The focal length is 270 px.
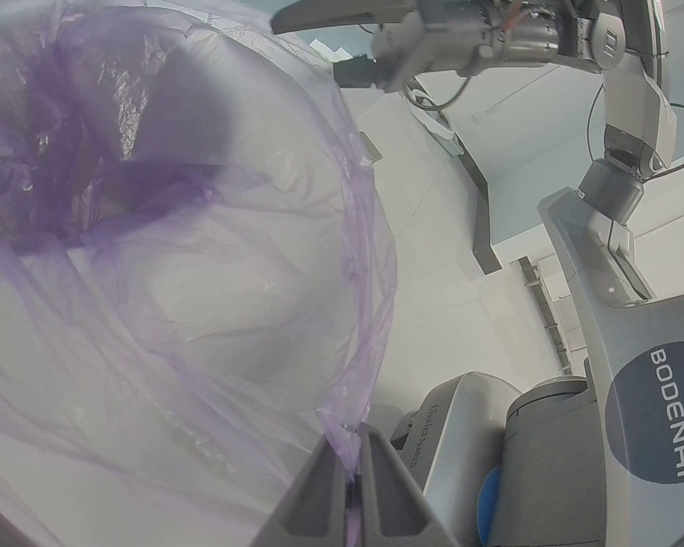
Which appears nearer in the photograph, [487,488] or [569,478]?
[569,478]

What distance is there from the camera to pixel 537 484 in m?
0.132

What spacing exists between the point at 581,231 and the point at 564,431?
0.224m

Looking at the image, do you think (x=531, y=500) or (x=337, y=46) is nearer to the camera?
(x=531, y=500)

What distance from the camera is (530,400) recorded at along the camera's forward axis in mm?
194

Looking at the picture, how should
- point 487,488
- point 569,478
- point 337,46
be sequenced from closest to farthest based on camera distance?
1. point 569,478
2. point 487,488
3. point 337,46

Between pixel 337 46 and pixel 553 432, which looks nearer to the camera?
pixel 553 432

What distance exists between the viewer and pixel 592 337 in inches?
5.41

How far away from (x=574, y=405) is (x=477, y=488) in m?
0.116

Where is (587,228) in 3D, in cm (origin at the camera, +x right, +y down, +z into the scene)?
(28.4, -5.7, 24.7)

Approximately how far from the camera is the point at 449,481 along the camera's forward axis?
191mm

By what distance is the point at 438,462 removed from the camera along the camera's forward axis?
204 mm

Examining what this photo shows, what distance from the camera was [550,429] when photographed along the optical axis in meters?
0.154

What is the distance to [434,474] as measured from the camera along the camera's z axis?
7.69 inches

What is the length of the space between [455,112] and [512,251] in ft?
4.085

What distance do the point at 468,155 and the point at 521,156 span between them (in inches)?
15.54

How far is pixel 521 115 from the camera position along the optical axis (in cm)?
155.6

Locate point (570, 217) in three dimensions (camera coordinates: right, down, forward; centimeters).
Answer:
(28.2, -7.4, 27.1)

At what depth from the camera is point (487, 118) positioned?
1674 mm

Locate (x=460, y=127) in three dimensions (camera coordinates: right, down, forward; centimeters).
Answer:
(86.7, -109.1, 179.0)

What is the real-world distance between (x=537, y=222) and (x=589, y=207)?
973 mm

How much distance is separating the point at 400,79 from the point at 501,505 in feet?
1.151

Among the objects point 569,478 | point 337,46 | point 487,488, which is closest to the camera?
point 569,478
